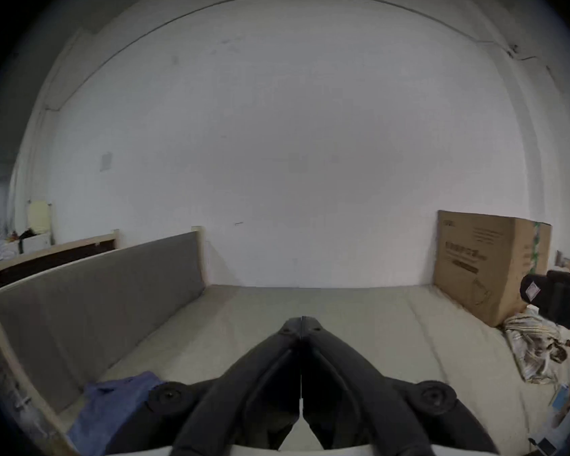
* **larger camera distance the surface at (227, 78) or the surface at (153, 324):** The surface at (227, 78).
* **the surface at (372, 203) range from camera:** 102.7 centimeters.
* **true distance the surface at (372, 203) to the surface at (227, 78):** 127.2 centimeters.
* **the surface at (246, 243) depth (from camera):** 112.8 centimeters.
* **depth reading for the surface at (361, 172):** 101.7 centimeters.
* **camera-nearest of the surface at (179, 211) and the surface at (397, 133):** The surface at (397, 133).
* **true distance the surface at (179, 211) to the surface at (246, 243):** 50.8 centimeters.
